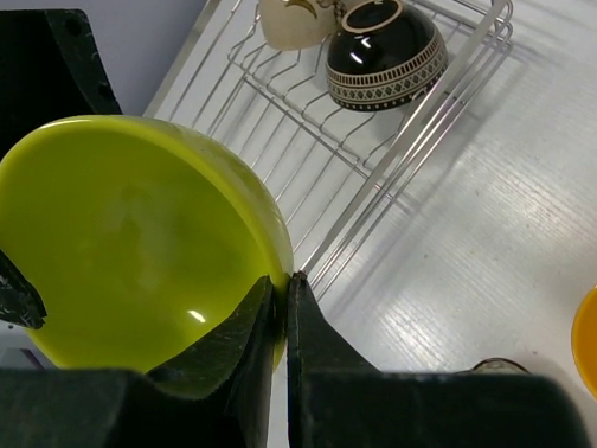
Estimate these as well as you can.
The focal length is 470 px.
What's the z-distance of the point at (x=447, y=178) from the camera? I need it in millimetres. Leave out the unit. 444
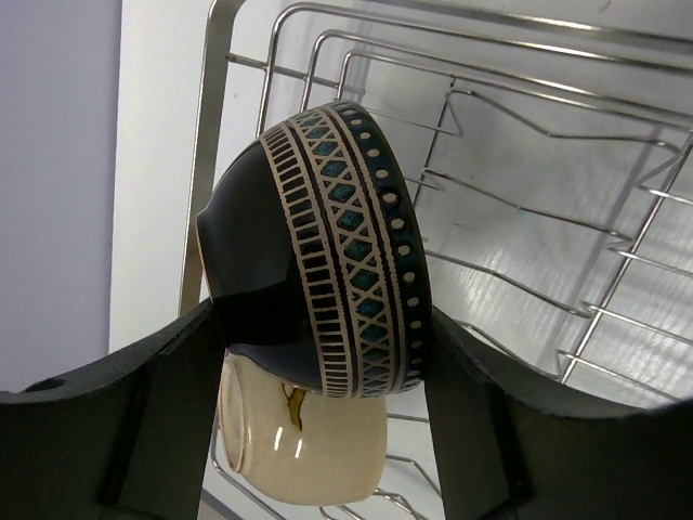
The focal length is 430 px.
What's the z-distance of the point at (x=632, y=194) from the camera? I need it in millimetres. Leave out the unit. 213
